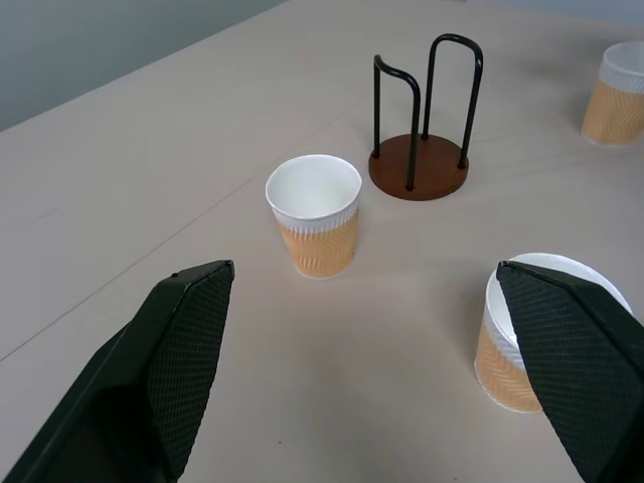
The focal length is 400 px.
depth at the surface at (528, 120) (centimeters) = 46.1
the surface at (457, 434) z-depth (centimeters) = 25.3
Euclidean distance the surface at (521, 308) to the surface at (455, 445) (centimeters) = 19.6
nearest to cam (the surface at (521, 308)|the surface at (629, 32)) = surface at (521, 308)
